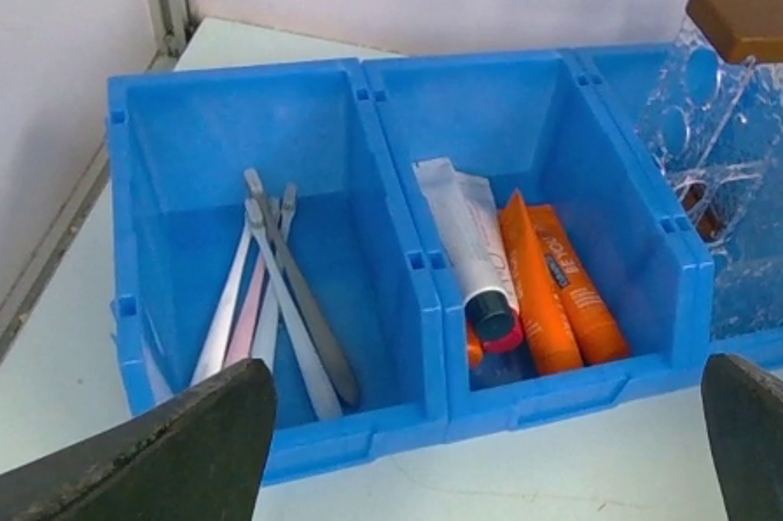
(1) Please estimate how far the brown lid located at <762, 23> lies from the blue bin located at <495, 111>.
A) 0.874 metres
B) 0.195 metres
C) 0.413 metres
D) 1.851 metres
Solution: B
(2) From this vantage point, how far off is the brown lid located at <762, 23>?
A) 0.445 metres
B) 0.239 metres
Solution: A
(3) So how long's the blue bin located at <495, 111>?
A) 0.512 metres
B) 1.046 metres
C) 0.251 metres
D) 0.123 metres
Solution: C
